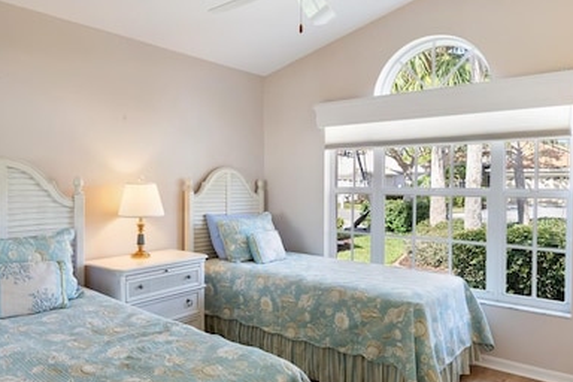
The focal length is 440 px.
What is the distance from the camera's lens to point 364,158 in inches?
160

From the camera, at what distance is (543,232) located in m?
3.32

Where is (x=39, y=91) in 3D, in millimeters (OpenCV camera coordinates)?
(-1602, -643, 2738)

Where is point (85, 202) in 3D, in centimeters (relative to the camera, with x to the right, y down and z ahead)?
(-143, 8, 303)

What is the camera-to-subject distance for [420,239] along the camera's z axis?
3.78m

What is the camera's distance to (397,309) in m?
2.63

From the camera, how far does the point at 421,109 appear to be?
3554 millimetres

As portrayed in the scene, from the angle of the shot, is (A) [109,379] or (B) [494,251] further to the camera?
(B) [494,251]

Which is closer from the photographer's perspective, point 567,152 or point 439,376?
point 439,376

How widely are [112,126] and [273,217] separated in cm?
190

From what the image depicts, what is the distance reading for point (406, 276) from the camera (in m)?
3.13

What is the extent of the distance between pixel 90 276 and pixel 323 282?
5.15 feet

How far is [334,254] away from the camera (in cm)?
424

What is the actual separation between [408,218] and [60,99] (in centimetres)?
284

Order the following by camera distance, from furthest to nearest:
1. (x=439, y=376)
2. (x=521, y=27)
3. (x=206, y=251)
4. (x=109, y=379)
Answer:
(x=206, y=251) → (x=521, y=27) → (x=439, y=376) → (x=109, y=379)

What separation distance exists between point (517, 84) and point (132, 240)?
298 centimetres

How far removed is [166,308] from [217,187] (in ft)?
4.26

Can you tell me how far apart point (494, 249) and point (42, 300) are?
307cm

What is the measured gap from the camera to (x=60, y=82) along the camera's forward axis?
2846mm

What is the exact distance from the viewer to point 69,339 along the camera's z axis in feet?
5.81

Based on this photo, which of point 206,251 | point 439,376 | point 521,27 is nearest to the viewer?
point 439,376

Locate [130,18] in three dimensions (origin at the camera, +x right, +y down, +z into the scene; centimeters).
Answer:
(-111, -122, 304)
